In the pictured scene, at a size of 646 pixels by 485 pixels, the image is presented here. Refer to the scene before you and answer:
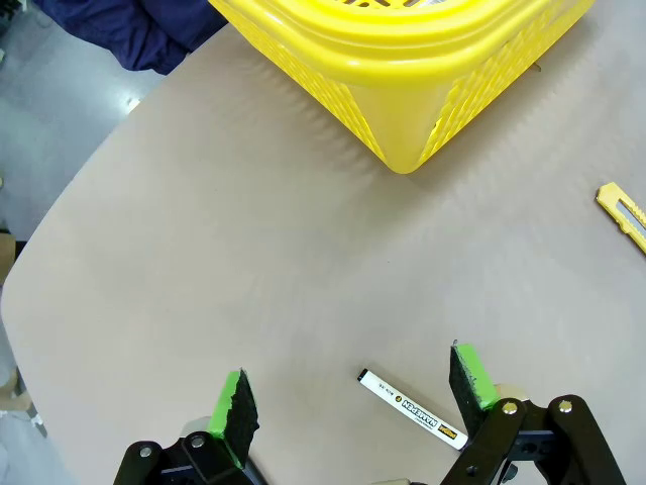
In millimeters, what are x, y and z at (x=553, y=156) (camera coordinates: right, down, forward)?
(174, -67, 228)

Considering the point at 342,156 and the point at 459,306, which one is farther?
the point at 342,156

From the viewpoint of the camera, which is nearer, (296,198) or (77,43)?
(296,198)

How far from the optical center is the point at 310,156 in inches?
10.48

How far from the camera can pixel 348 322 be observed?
0.24 metres

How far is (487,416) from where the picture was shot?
0.289ft

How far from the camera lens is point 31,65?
179.6 cm

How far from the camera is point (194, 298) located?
0.884ft

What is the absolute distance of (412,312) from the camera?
235 millimetres

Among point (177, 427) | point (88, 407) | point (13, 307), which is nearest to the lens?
point (177, 427)

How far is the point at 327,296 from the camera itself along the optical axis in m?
0.25

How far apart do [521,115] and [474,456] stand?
252mm

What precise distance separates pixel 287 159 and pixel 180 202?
96 millimetres

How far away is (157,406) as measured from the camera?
0.864 ft

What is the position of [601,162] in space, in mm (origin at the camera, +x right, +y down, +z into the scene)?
(217, -65, 219)

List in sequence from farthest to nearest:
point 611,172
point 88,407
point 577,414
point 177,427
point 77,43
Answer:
point 77,43
point 88,407
point 177,427
point 611,172
point 577,414

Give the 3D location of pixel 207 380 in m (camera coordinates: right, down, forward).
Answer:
(-0.087, 0.103, 0.258)

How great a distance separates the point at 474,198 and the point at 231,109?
0.675 ft

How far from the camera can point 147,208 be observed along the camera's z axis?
0.955 ft

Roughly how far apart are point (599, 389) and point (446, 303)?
0.14 meters

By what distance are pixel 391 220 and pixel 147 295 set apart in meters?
0.20
